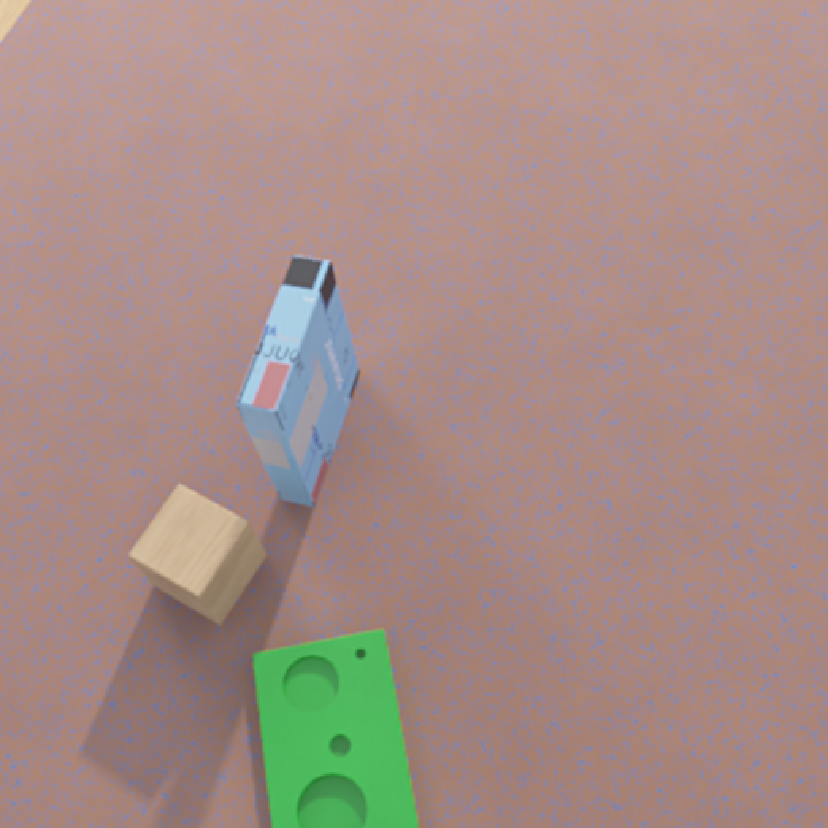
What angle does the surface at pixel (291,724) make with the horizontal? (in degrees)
0 degrees.
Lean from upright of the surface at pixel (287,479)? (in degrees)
0 degrees.
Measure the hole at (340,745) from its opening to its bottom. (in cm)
0.4 centimetres.
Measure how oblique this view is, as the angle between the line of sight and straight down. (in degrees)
29 degrees.
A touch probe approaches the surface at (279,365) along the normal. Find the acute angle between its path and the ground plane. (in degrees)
90 degrees.
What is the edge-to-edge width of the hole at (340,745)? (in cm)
1.1 centimetres.
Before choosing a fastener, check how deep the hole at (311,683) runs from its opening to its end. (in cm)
0.4 centimetres.
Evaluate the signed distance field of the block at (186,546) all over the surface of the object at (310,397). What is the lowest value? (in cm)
3.1 centimetres.
